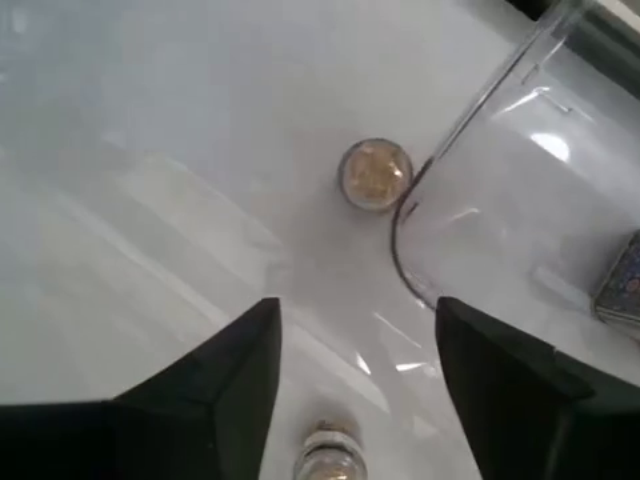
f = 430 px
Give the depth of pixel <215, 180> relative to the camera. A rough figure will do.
28 cm.
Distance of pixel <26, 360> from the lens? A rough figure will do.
28 cm.
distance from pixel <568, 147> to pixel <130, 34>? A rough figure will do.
29 cm.
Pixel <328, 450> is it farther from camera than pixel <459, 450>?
No.
